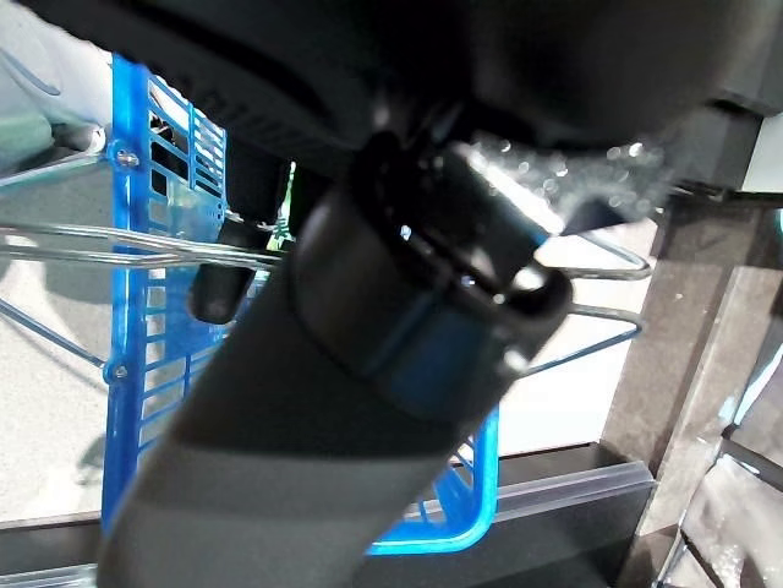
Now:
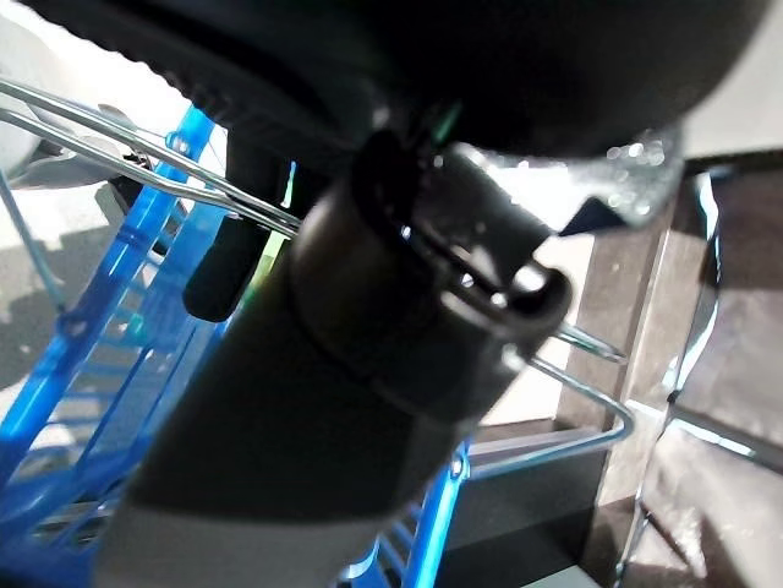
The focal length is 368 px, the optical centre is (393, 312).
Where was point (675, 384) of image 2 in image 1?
[733, 418]
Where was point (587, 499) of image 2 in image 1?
[628, 529]
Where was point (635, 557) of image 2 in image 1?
[671, 580]
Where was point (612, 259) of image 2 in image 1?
[675, 287]
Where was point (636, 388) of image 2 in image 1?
[690, 426]
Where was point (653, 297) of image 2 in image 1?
[719, 335]
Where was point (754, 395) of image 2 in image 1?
out of view
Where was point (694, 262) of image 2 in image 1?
[766, 297]
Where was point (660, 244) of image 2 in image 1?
[731, 280]
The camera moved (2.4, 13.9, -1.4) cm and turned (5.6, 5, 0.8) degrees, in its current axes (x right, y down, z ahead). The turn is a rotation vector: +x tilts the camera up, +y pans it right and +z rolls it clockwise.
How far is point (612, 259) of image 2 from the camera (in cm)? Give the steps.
In image 1: (675, 287)
Lens distortion: small
Without the rotation = (675, 287) rotated by (-5.6, -5, -0.8) degrees = (626, 320)
Shift in y = 320 - 259 = 61 px
Pixels from centre = 320 - 312 = 8 px
Depth = (focal length * move down - pixels from centre * move ahead) / shift = (368 * 13.9 - 8 * (-1.4)) / 61 = (5115.2 - (-11.2)) / 61 = 5126.4 / 61 = 84.0 cm
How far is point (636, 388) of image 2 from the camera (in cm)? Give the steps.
In image 1: (690, 426)
Lens distortion: small
Without the rotation = (690, 426) rotated by (-5.6, -5, -0.8) degrees = (651, 454)
Shift in y = 454 - 388 = 66 px
Pixels from centre = 454 - 312 = 142 px
Depth = (focal length * move down - pixels from centre * move ahead) / shift = (368 * 13.9 - 142 * (-1.4)) / 66 = (5115.2 - (-198.8)) / 66 = 5314 / 66 = 80.5 cm
